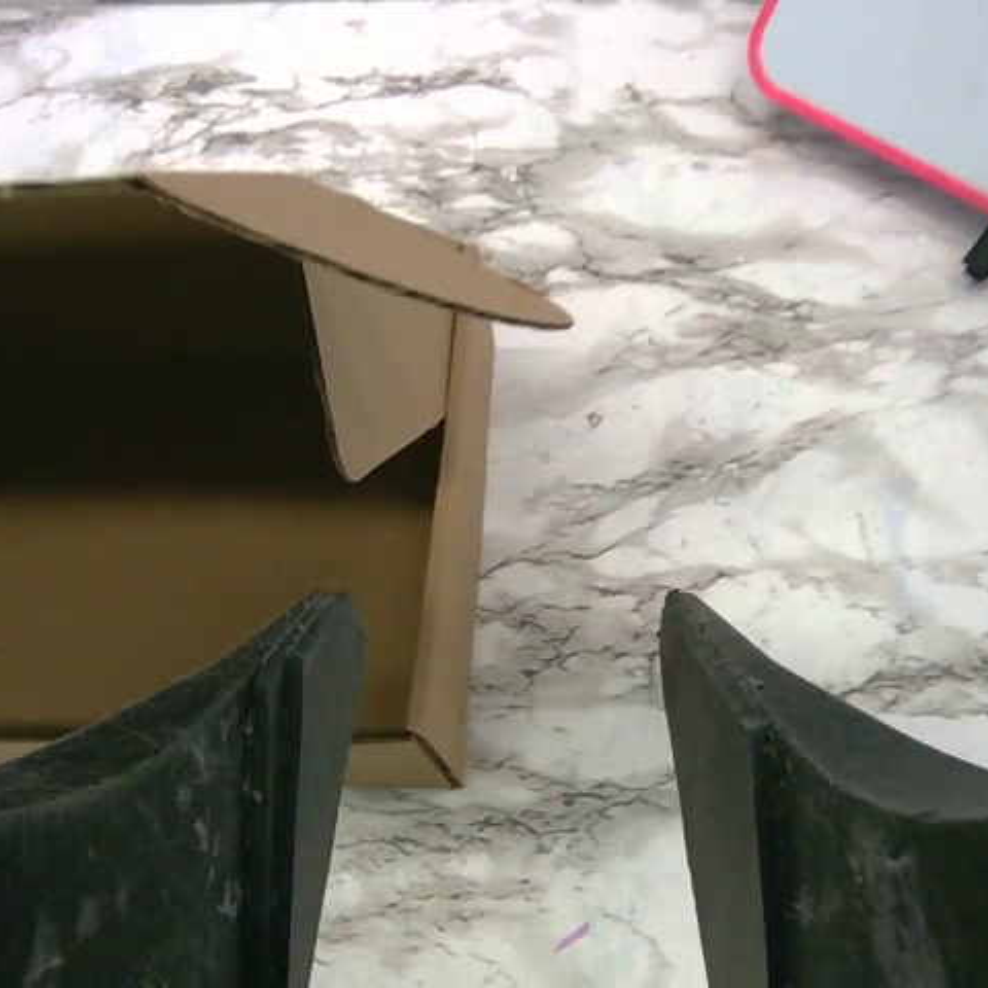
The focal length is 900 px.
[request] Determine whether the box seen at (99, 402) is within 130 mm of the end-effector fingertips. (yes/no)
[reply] No
